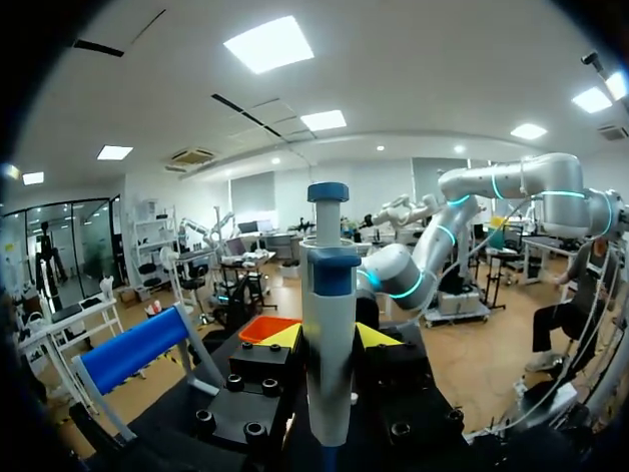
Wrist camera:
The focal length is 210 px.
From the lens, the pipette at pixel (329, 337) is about 8.2 centimeters away.
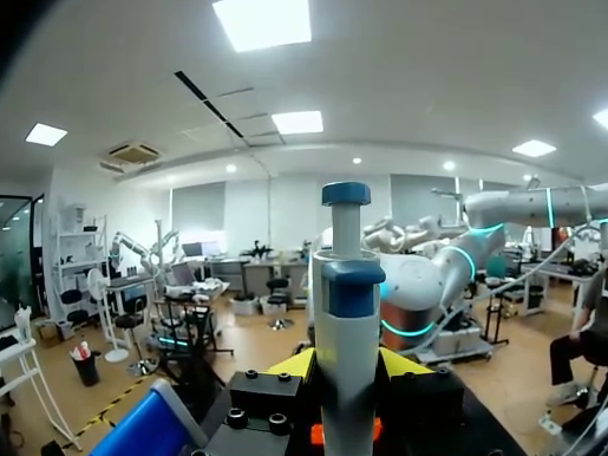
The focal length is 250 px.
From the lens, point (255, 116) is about 279.7 centimeters away.
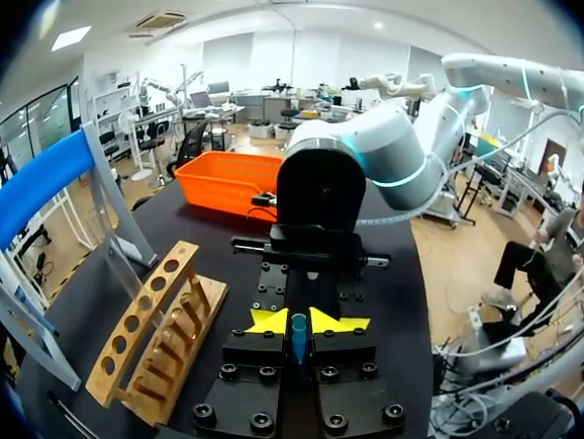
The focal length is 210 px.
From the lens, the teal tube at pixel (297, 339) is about 8.9 centimeters away.
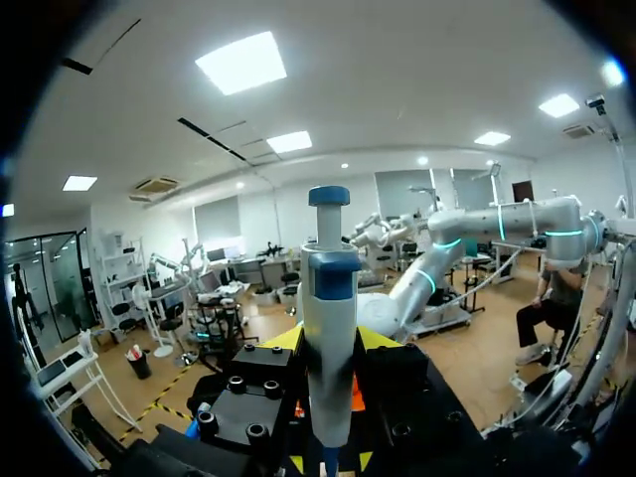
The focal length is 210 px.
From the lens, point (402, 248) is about 376.5 centimeters away.
